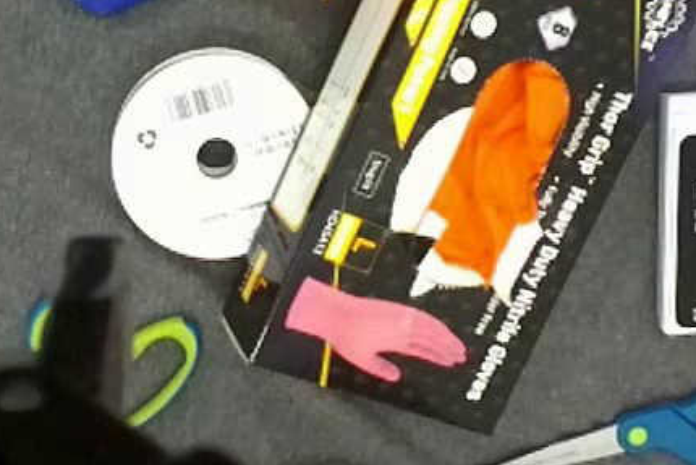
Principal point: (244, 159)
<question>Identify the orange glove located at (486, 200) and give its position relative to the camera as x, y, z in inches, using the axes x right, y down, z forward.</question>
<answer>[4.3, 0.7, 20.9]</answer>
